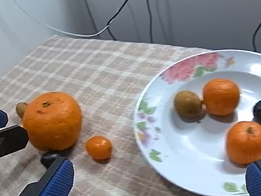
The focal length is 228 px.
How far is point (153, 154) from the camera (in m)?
0.18
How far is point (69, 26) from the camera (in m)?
0.58
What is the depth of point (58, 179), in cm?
9.4
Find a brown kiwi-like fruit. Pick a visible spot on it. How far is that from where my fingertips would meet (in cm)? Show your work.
Where the fingertips would meet: pixel (160, 161), depth ≈ 12.9 cm
Brown kiwi-like fruit: pixel (188, 103), depth ≈ 22.5 cm
Ahead = object depth − fingertip depth = 22.5 − 12.9 = 9.6 cm
Right of the fingertips ≈ 2.9 cm
Down from the fingertips ≈ -3.1 cm
Distance = √(ahead² + right² + down²) = √(9.6² + 2.9² + (-3.1)²) = 10.5 cm
